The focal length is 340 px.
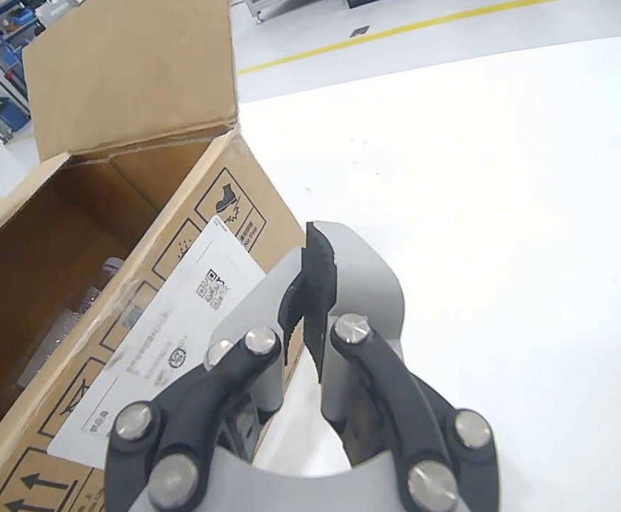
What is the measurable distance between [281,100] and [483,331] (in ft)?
1.627

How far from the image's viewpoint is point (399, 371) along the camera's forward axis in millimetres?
78

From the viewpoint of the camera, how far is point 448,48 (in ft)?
5.358

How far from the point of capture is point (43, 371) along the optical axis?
13.6 centimetres

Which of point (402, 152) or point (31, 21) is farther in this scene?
point (31, 21)

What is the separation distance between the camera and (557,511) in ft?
0.521

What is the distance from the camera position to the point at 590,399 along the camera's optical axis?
0.590 feet

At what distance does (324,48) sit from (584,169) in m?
2.384

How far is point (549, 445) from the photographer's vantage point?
0.176 metres

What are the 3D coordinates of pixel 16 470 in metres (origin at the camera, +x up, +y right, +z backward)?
(-0.079, -0.108, -0.119)

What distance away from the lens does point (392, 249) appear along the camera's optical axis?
29.5 centimetres

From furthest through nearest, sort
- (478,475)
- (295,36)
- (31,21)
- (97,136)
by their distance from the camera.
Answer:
(31,21)
(295,36)
(97,136)
(478,475)

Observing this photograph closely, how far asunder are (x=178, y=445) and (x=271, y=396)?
0.028 meters

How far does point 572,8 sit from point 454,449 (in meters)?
2.165

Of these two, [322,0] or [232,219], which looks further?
[322,0]

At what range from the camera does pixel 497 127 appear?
0.332 metres

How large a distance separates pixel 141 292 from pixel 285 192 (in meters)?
0.277

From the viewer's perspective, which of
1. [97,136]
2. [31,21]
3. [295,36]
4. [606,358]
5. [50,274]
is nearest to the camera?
[606,358]

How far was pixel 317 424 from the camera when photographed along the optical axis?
9.00 inches

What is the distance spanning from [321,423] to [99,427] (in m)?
0.134

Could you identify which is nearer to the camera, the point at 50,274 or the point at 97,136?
the point at 97,136

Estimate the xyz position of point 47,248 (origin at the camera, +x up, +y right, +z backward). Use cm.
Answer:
(0.7, -26.4, -33.5)

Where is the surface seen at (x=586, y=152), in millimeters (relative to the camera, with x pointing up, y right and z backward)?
(87, 232, -273)
